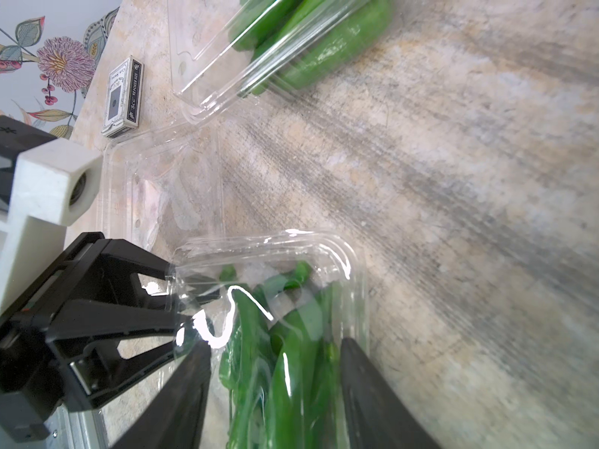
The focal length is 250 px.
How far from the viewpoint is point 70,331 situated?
0.113 metres

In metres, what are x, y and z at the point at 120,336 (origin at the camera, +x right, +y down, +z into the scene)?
(-0.096, 0.056, 0.127)

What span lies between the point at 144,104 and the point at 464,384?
1.293 feet

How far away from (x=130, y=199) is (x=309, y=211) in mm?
250

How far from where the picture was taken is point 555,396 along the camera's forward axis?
0.120 meters

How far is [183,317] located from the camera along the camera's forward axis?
148 millimetres

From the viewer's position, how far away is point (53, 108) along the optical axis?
1.465ft

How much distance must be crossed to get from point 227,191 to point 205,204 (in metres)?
0.029

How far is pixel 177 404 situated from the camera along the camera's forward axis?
0.064 m

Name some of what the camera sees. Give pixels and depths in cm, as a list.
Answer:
- empty container [155, 186]: 27.2 cm

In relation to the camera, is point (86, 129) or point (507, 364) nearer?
point (507, 364)

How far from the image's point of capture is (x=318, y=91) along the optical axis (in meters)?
0.185

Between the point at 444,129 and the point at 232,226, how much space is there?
16.1 centimetres

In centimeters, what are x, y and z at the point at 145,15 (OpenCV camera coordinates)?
(-22.1, -27.8, 32.6)

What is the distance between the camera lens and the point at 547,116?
0.417 ft

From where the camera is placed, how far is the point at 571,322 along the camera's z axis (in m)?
0.119

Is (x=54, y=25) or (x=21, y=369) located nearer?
(x=21, y=369)

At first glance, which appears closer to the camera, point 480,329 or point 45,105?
point 480,329
